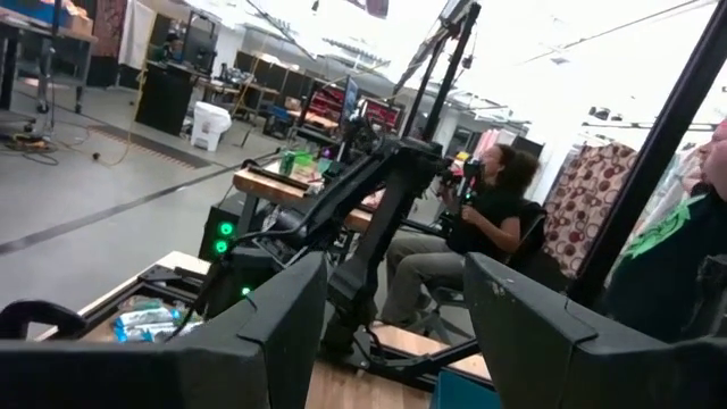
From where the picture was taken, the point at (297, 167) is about 214 cm away.
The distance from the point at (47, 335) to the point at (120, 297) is 13 cm.
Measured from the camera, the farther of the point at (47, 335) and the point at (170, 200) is the point at (170, 200).
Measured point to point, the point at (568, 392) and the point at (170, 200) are 369 cm apart.
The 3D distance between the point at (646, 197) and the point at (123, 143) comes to 505 cm.
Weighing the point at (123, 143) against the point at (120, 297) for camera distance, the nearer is the point at (120, 297).
